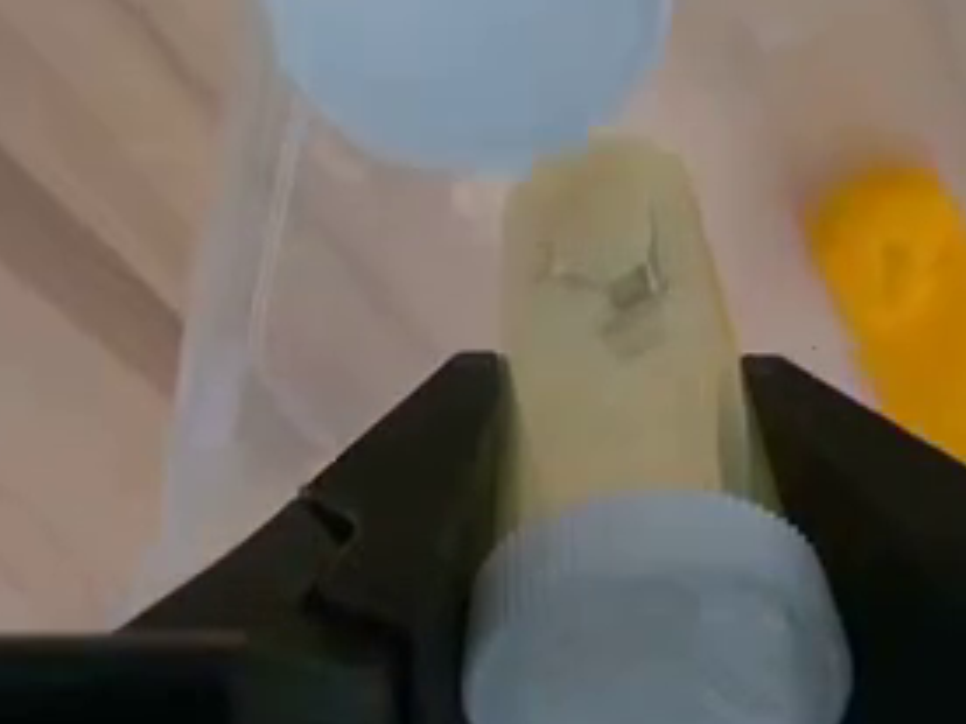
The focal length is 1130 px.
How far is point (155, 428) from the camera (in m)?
0.185
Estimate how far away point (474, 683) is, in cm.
7.5
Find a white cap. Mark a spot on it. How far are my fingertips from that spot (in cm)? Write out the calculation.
Where the fingertips would meet: at (634, 393), depth ~ 10.9 cm
White cap: at (659, 655), depth ~ 7.5 cm
Forward = object depth - fingertip depth = 7.5 - 10.9 = -3.4 cm
Right of the fingertips ~ -0.2 cm
Down from the fingertips ~ 1.2 cm
Straight-line distance = sqrt(forward**2 + right**2 + down**2) = sqrt((-3.4)**2 + (-0.2)**2 + 1.2**2) = 3.6 cm
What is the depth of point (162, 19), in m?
0.144
